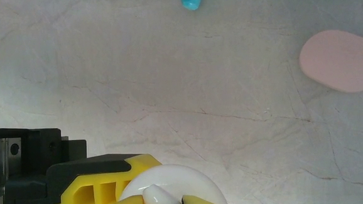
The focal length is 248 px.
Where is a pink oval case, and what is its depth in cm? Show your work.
Pixel: (335, 60)
Edges: (331, 30), (331, 87)
Span in pixels = 87 − 30 = 57 px
Actual span ≈ 4.5 cm
Depth = focal length × actual span ÷ span in pixels = 248 × 4.5 ÷ 57 = 19.6 cm
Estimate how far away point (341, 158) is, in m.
0.213
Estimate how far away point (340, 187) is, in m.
0.215
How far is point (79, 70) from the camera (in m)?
0.339
